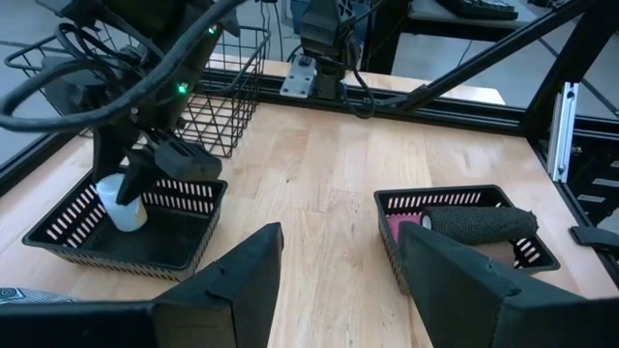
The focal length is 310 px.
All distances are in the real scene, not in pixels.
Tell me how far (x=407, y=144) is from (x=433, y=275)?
455 mm

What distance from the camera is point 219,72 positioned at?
612 mm

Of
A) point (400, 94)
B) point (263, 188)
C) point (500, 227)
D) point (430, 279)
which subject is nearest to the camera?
point (430, 279)

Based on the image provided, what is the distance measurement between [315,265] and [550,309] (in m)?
0.30

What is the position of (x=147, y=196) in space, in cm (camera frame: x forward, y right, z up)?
(37.0, -19.6, -2.3)

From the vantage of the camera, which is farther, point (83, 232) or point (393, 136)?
point (393, 136)

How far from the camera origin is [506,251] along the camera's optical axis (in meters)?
0.32

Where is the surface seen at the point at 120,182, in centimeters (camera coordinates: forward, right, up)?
(32.0, -19.7, -0.5)

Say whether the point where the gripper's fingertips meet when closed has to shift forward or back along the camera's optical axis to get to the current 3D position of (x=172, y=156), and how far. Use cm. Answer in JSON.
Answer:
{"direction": "forward", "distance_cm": 15.4}

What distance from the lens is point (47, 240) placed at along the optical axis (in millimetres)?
294

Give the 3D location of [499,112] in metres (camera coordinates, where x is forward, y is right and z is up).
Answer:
(0.572, 0.345, 0.120)

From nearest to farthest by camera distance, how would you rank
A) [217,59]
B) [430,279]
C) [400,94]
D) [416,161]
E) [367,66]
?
1. [430,279]
2. [416,161]
3. [400,94]
4. [217,59]
5. [367,66]

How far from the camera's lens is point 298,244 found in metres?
0.36

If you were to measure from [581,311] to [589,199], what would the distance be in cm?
74.1

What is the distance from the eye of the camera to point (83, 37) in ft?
0.71

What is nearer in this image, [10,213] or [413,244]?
[413,244]

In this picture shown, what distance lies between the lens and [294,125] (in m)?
0.53

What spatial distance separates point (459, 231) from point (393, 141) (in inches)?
9.45

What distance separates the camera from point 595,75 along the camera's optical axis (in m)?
2.71

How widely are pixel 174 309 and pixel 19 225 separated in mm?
444

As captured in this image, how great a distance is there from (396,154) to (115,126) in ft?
1.23

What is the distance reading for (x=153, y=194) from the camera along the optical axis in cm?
36.7

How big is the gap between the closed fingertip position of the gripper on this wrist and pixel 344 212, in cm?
29.1

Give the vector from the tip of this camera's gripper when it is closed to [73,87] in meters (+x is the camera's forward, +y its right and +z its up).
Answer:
(0.112, -0.181, 0.084)

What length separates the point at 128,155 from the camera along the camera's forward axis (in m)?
0.29

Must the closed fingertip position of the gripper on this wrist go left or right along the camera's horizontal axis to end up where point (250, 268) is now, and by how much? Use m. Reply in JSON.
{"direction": "left", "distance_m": 0.024}
